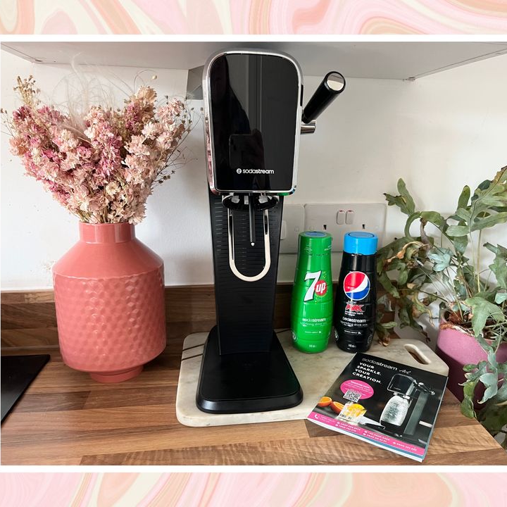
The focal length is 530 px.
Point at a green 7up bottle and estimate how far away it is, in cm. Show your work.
Position in the image: (312, 293)
Edge pixels: (310, 353), (315, 231)
Size in the image = sqrt((315 - 310)**2 + (353 - 231)**2) = 122 px
True size ~ 17.7 cm
Depth = focal length * true size / size in the image = 530 * 17.7 / 122 = 76.9 cm
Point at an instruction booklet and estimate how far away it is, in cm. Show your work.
Position in the image: (383, 404)
Edge pixels: (322, 397), (437, 411)
Size in the image = sqrt((437 - 322)**2 + (411 - 397)**2) = 116 px
True size ~ 14.2 cm
Depth = focal length * true size / size in the image = 530 * 14.2 / 116 = 64.9 cm
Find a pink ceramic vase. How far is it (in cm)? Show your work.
Position in the image: (110, 303)
Edge pixels: (106, 224), (112, 381)
Size in the image = sqrt((112 - 106)**2 + (381 - 224)**2) = 157 px
True size ~ 20.3 cm
Depth = focal length * true size / size in the image = 530 * 20.3 / 157 = 68.5 cm
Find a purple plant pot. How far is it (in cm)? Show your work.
Position in the image: (463, 355)
Edge pixels: (440, 327), (483, 388)
Size in the image = sqrt((483 - 440)**2 + (388 - 327)**2) = 75 px
True size ~ 11.3 cm
Depth = focal length * true size / size in the image = 530 * 11.3 / 75 = 79.9 cm
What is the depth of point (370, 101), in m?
0.840
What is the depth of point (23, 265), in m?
0.825
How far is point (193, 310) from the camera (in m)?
0.852
